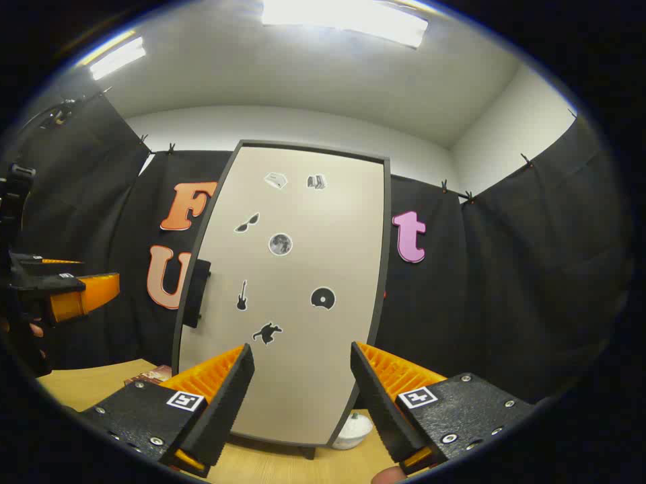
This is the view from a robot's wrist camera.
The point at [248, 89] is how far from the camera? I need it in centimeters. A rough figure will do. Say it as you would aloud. one hundred thirty-one centimetres
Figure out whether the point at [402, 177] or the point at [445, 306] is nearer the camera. the point at [445, 306]
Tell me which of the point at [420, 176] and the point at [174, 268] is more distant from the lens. the point at [420, 176]
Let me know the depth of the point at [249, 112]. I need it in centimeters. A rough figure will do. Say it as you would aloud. one hundred forty-five centimetres
